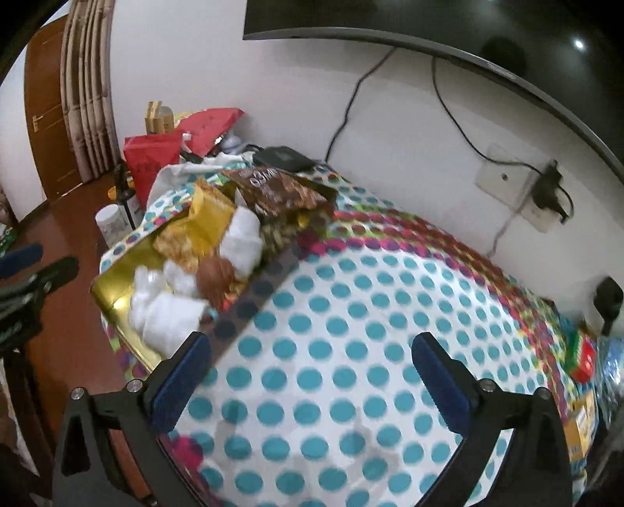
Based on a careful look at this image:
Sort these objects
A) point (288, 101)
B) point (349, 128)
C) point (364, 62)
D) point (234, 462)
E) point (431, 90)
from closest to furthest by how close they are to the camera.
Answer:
point (234, 462) → point (431, 90) → point (364, 62) → point (349, 128) → point (288, 101)

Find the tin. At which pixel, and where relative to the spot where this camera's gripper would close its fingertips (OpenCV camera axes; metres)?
(117, 293), offset (-0.232, -0.003, 0.086)

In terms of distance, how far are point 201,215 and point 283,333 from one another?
6.05 inches

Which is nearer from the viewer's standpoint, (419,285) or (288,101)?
(419,285)

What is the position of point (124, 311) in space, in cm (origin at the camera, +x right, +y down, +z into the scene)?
(-21.8, 5.4, 21.3)

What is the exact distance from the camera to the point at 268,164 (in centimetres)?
46.0

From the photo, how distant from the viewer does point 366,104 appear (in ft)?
1.215

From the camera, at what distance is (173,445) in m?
0.140

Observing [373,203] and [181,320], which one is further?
[373,203]

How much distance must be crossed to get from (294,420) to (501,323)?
1.053ft

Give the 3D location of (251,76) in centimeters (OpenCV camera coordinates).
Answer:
(-15.3, -48.4, 46.1)

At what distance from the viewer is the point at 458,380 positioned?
6.6 centimetres

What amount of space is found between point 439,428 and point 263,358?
0.638 feet

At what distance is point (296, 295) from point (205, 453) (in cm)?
19.7

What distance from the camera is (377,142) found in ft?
1.333

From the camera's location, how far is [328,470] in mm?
147

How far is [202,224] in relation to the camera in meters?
0.238

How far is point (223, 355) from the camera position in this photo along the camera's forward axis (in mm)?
212
